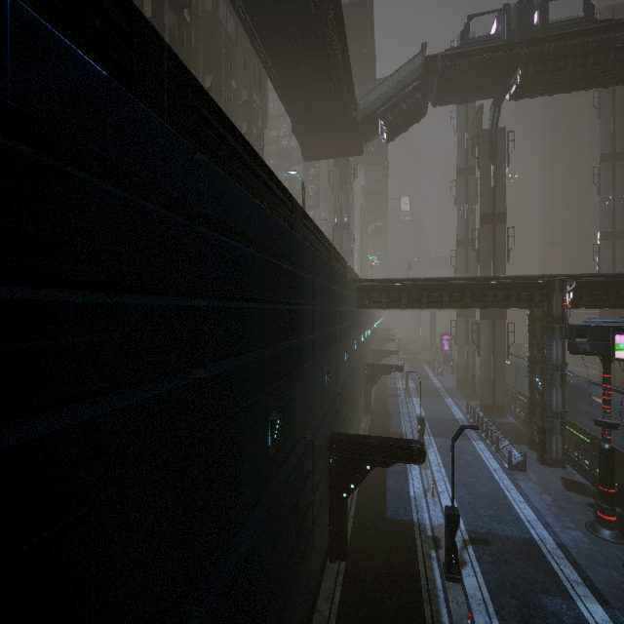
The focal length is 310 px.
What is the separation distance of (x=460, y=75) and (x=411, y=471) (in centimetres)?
3043

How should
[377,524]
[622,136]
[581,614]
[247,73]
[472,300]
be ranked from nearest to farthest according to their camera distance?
1. [581,614]
2. [377,524]
3. [472,300]
4. [247,73]
5. [622,136]

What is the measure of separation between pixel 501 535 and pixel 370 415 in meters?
16.2

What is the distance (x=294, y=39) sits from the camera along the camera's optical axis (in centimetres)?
1869

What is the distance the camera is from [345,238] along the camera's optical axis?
4319 centimetres

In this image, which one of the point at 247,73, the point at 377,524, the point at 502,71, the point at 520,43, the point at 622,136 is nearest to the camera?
the point at 377,524

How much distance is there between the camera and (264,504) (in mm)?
6383

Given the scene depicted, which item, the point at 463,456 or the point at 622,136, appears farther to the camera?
the point at 622,136

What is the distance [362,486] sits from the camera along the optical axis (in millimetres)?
17703

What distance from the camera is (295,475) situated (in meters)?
7.97

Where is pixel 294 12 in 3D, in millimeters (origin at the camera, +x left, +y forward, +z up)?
(929, 16984, 16321)

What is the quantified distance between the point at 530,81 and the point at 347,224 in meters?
23.1

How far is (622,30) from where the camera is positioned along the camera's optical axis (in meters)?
22.2

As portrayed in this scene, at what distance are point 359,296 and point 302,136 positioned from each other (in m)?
17.2

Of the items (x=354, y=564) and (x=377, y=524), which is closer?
(x=354, y=564)

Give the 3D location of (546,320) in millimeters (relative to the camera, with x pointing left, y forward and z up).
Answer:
(-14996, 19953, -530)

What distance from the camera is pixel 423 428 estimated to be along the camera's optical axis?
21.8 metres

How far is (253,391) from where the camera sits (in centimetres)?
548

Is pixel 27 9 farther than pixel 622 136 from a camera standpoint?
No

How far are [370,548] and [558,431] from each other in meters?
14.9

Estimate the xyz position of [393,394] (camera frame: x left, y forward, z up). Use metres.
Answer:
(-9.76, 37.41, -9.88)

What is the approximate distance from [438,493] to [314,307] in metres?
13.9

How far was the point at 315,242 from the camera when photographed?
1206cm
